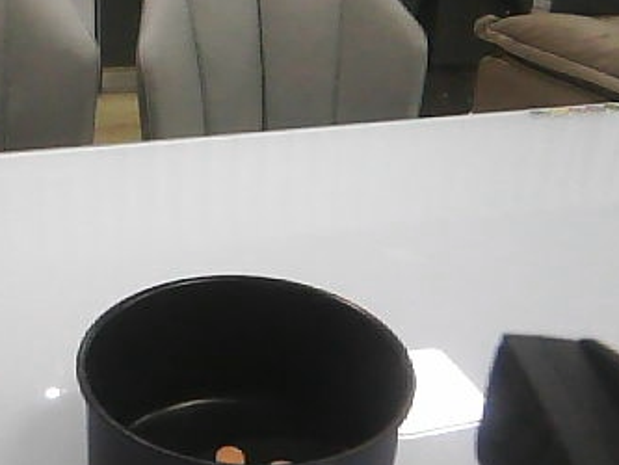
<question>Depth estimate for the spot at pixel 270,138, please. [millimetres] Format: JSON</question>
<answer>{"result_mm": 1012}</answer>
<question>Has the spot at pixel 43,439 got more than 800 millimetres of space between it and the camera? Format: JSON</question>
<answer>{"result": false}</answer>
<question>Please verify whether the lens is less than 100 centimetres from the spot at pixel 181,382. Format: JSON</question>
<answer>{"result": true}</answer>
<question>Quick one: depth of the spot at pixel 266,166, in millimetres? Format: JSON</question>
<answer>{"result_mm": 938}</answer>
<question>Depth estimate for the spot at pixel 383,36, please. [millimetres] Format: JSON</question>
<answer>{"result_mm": 1462}</answer>
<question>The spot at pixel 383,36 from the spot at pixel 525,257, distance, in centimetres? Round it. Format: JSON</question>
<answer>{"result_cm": 74}</answer>
